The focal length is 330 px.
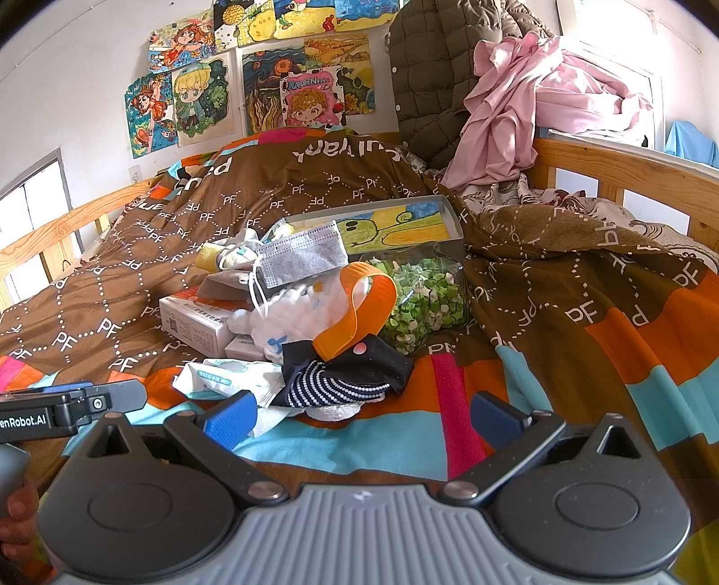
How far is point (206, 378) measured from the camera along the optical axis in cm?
24.8

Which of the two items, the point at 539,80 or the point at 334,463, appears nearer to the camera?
the point at 334,463

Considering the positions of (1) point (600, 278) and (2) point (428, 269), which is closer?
(1) point (600, 278)

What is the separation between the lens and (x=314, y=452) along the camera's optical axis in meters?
0.23

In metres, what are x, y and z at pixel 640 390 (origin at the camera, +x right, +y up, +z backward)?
(0.214, -0.060, -0.188)

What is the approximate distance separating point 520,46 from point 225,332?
32.97 inches

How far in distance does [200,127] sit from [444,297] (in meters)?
1.32

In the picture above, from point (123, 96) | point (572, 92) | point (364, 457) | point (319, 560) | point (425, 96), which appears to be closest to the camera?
point (319, 560)

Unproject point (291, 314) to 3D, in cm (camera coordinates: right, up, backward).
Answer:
(-7.3, -0.2, -32.9)

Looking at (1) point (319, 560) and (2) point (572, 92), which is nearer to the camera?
(1) point (319, 560)

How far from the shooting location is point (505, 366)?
27.0cm

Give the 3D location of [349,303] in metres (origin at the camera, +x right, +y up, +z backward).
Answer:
(-0.013, 0.008, -0.296)

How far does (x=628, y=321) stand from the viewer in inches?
8.46

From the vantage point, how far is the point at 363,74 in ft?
3.59

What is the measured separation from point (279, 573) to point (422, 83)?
109.4 cm

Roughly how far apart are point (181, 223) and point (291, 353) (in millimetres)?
583

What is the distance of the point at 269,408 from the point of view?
24.5 centimetres

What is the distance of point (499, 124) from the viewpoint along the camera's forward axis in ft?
1.83

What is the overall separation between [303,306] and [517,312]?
23.1 centimetres

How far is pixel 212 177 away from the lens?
2.616 ft

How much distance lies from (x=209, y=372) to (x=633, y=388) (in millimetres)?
343

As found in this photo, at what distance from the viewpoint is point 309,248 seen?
0.33 metres

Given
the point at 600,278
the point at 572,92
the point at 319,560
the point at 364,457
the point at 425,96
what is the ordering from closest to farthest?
the point at 319,560
the point at 364,457
the point at 600,278
the point at 572,92
the point at 425,96
